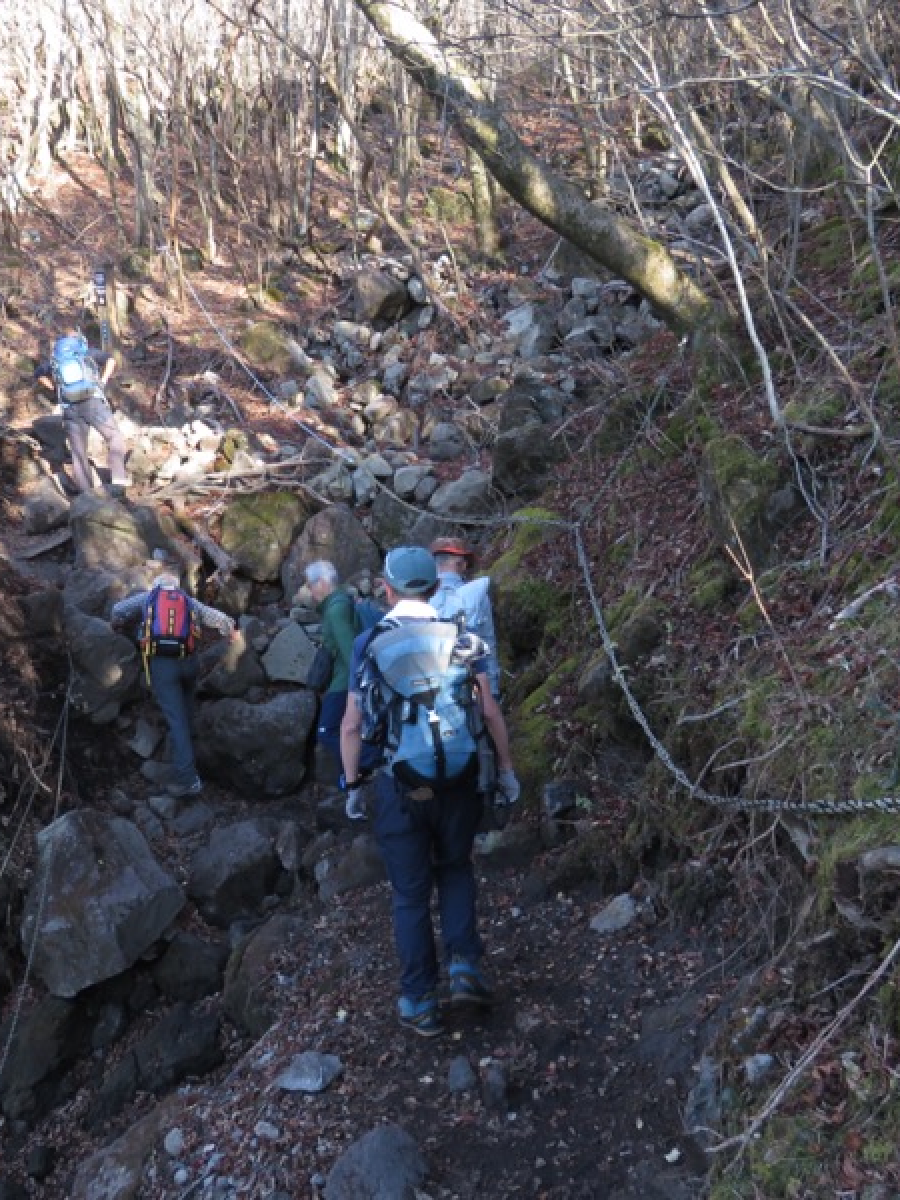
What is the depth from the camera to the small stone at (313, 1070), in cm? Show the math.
Opposite edges: (281, 1070), (340, 1076)
Physical size across the line of sight ~ 27.0 cm
Size in the image = sqrt((340 - 281)**2 + (1076 - 1070)**2) = 59 px
Focal length ~ 1030 px
Depth = focal length * physical size / size in the image = 1030 * 27.0 / 59 = 471.4 cm
